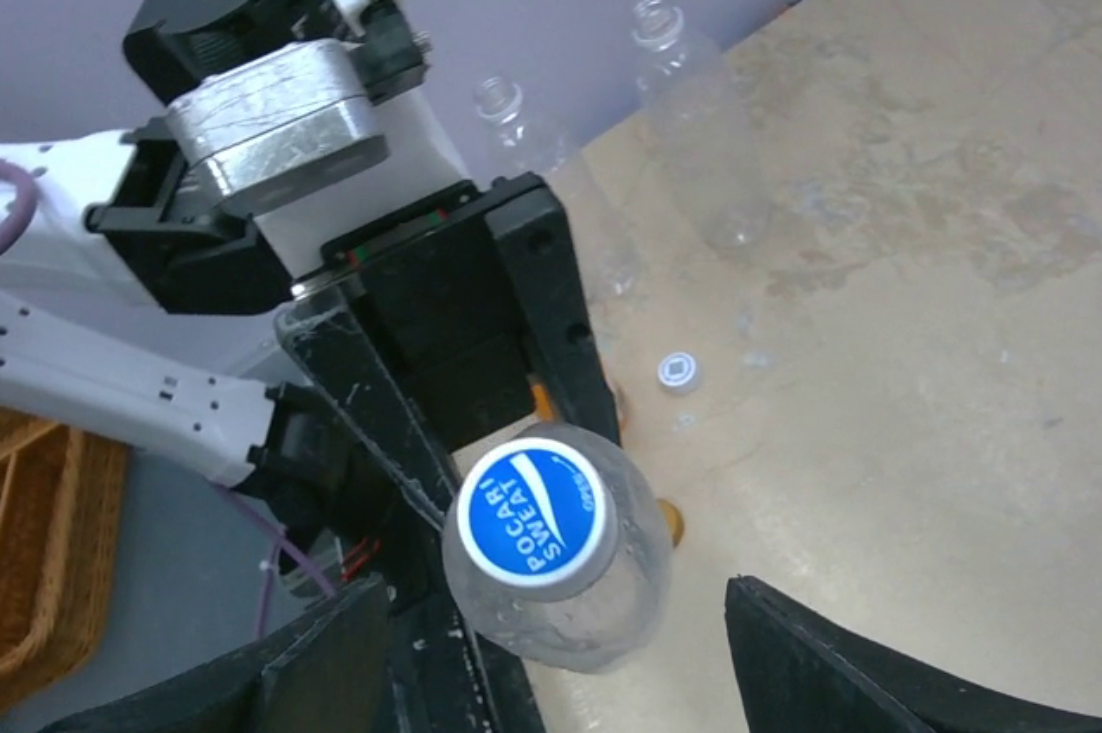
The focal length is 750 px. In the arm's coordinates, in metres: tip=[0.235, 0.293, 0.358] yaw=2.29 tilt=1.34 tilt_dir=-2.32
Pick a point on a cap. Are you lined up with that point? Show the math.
Cap: at (531, 495)
Spot straight below the gripper: (556, 593)
Offset right in the image: about 0.000 m
Offset up in the image: about 0.016 m
Image right, in the arm's axes = (cos(yaw), sin(yaw)) = (cos(2.29), sin(2.29)) = (-0.659, 0.752)
Image up, in the arm's axes = (-sin(yaw), cos(yaw)) = (-0.752, -0.659)
Move = offset right * image right + offset up * image up = 0.000 * (-0.659, 0.752) + 0.016 * (-0.752, -0.659) = (-0.012, -0.011) m
New position = tip + move = (0.235, 0.293) + (-0.012, -0.011) = (0.223, 0.282) m
Length of the move = sqrt((-0.012)^2 + (-0.011)^2) = 0.016 m
Lined up (within 0.02 m)? 0.016 < 0.02, so yes
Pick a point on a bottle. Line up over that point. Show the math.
Bottle: at (699, 121)
Spot straight below the gripper: (556, 593)
Offset right in the image: about 0.018 m
Offset up in the image: about 0.391 m
Image right, in the arm's axes = (cos(yaw), sin(yaw)) = (cos(2.29), sin(2.29)) = (-0.659, 0.752)
Image up, in the arm's axes = (-sin(yaw), cos(yaw)) = (-0.752, -0.659)
Move = offset right * image right + offset up * image up = 0.018 * (-0.659, 0.752) + 0.391 * (-0.752, -0.659) = (-0.306, -0.244) m
New position = tip + move = (0.235, 0.293) + (-0.306, -0.244) = (-0.071, 0.049) m
Length of the move = sqrt((-0.306)^2 + (-0.244)^2) = 0.391 m
Lined up already (within 0.02 m)? 0.391 >= 0.02, so no
